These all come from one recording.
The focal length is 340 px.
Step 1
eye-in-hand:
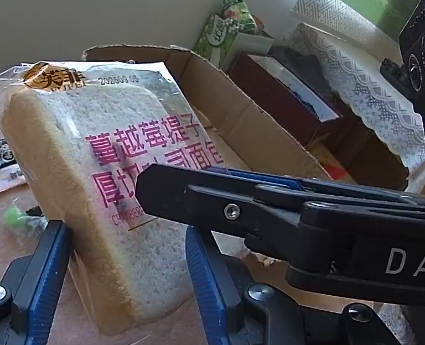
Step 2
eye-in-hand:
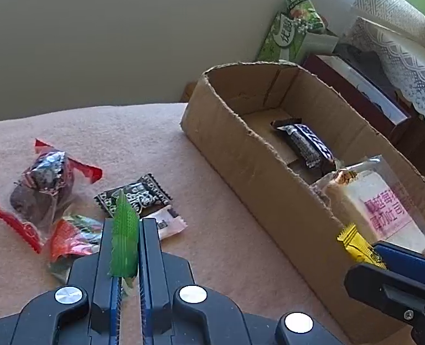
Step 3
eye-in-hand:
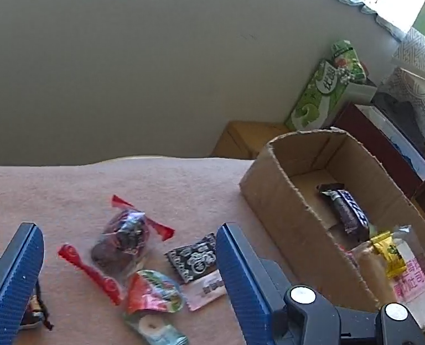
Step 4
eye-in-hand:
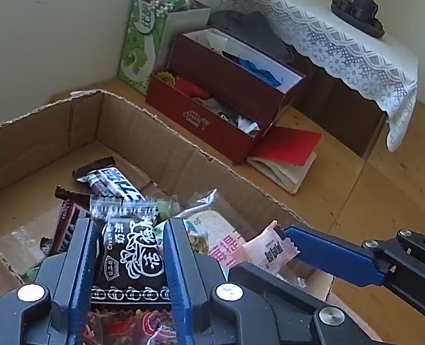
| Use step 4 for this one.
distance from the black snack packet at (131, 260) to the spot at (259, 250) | 3 in |
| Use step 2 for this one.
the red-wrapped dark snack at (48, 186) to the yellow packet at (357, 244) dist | 7 in |
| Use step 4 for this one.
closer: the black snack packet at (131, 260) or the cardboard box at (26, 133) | the black snack packet |
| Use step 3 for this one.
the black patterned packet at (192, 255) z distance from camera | 10 in |
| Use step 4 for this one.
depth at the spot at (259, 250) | 6 in |
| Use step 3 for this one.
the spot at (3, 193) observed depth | 9 in |
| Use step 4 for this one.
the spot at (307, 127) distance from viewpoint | 42 in |
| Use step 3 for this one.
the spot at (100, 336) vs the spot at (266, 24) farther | the spot at (266, 24) |
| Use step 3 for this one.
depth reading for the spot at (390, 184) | 15 in |
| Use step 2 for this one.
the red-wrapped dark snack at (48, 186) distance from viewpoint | 7 in |
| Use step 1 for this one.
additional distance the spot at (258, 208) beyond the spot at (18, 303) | 1 in |
